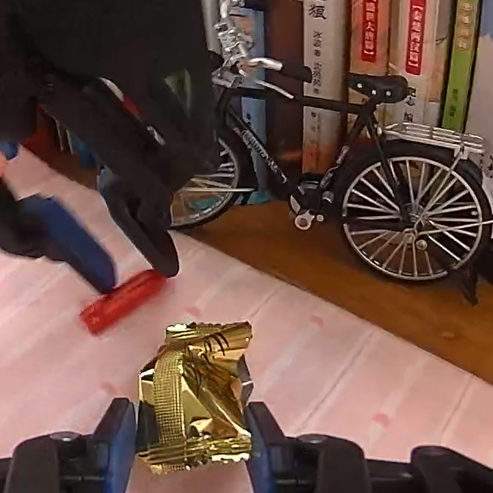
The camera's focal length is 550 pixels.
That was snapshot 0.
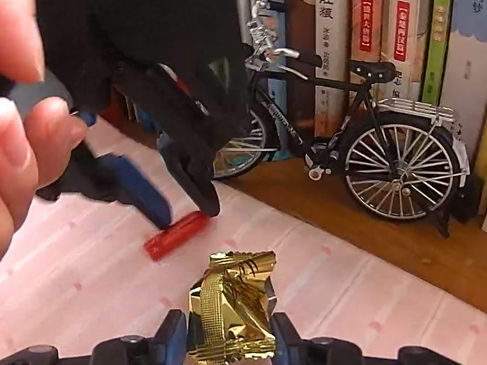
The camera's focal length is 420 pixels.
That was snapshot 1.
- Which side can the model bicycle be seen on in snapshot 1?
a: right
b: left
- a
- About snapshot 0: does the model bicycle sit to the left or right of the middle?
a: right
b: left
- a
